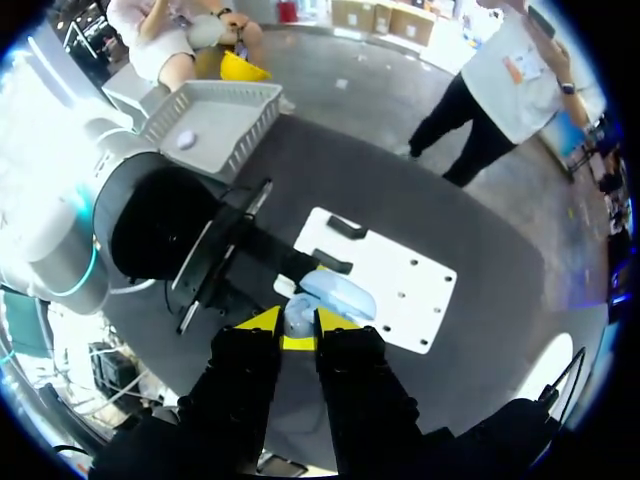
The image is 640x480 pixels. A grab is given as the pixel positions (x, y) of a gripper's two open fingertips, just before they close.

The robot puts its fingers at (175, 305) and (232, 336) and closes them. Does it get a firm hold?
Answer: No

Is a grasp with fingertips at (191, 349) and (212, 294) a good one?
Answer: No

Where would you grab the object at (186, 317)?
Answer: [[172, 326], [235, 309]]

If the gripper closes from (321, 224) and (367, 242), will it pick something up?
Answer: Yes

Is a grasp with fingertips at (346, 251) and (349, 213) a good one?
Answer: Yes

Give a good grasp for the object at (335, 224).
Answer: [[340, 241], [350, 220]]

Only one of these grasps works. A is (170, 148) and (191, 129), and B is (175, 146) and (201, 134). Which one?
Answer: B

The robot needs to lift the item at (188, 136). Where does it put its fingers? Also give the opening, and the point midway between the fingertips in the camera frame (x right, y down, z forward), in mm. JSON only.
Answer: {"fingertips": [[176, 152], [199, 132]], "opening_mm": 75, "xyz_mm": [-296, -226, 430]}

